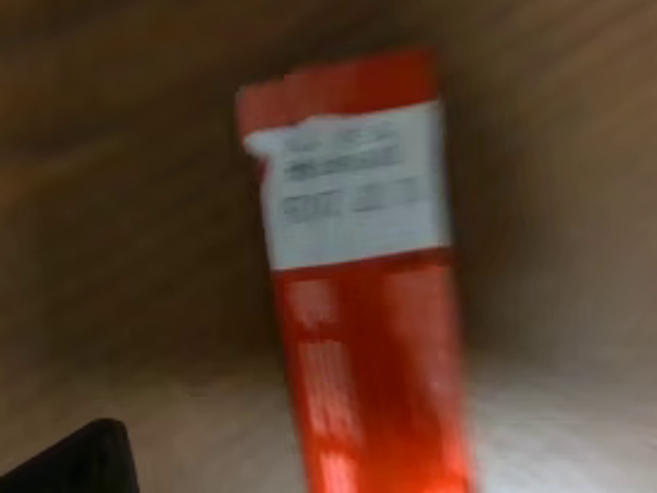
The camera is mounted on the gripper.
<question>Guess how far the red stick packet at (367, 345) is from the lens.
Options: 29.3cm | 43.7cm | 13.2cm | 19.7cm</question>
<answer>13.2cm</answer>
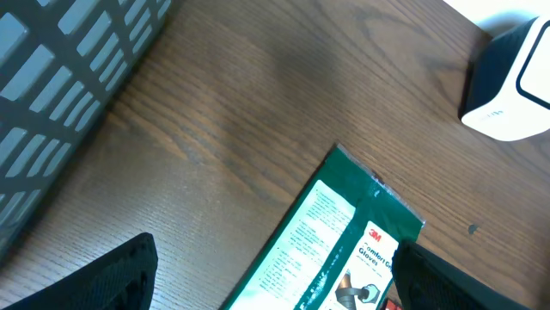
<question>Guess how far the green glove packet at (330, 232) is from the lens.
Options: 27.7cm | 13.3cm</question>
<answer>27.7cm</answer>
